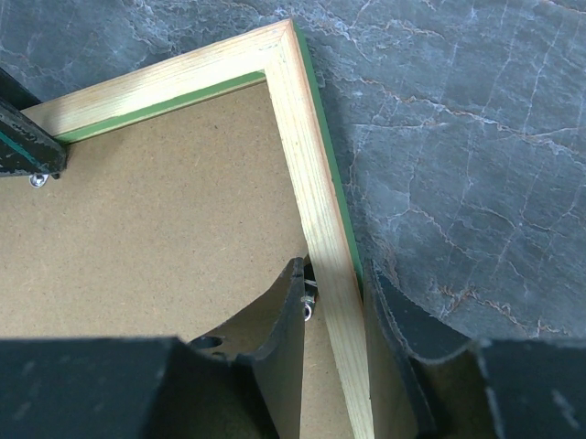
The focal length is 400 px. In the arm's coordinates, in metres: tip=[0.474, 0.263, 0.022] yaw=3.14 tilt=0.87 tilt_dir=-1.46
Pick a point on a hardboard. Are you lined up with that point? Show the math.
Hardboard: at (133, 251)
Spot straight below the gripper: (337, 266)
Error right in the picture: about -0.089 m
Error up in the picture: about 0.005 m
Picture right, in the arm's axes = (cos(yaw), sin(yaw)) = (cos(3.14), sin(3.14)) = (-1.000, 0.002)
Picture up, in the arm's axes = (-sin(yaw), cos(yaw)) = (-0.002, -1.000)
Move = error right * picture right + error up * picture up = -0.089 * (-1.000, 0.002) + 0.005 * (-0.002, -1.000) = (0.089, -0.005) m
New position = tip + move = (0.474, 0.263) + (0.089, -0.005) = (0.563, 0.258) m
Distance to move = sqrt(0.089^2 + (-0.005)^2) = 0.089 m
Lined up (within 0.02 m)? 0.089 >= 0.02, so no
